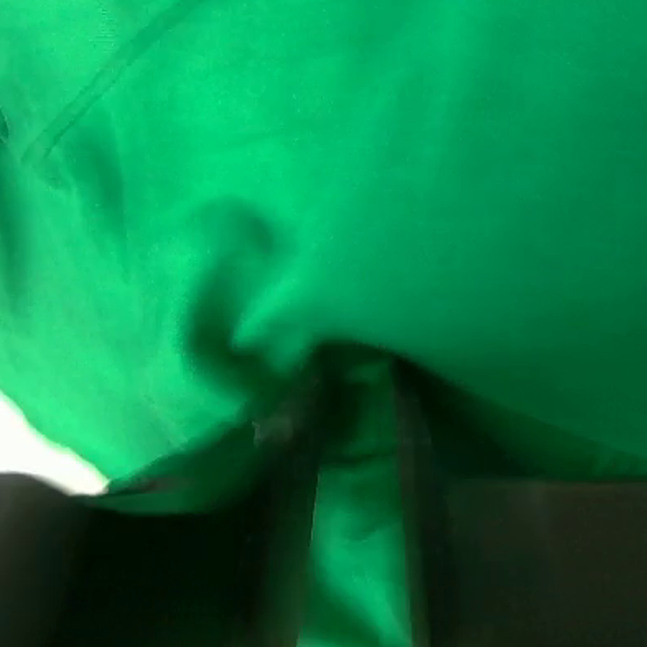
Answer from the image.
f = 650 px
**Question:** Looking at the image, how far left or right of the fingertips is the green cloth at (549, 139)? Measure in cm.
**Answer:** It's 2.5 cm right.

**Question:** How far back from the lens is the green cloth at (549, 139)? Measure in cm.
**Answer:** I'd estimate 7.8 cm.

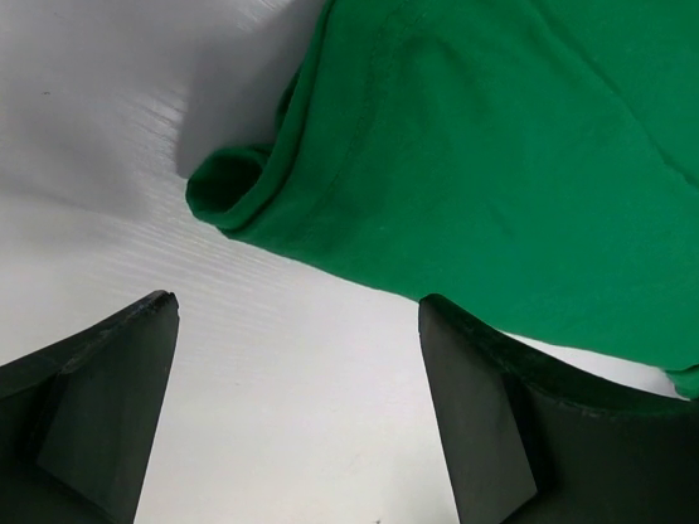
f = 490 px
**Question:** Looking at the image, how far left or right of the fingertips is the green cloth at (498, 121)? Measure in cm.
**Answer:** It's 6.7 cm right.

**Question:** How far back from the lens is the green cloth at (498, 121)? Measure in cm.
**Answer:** I'd estimate 16.8 cm.

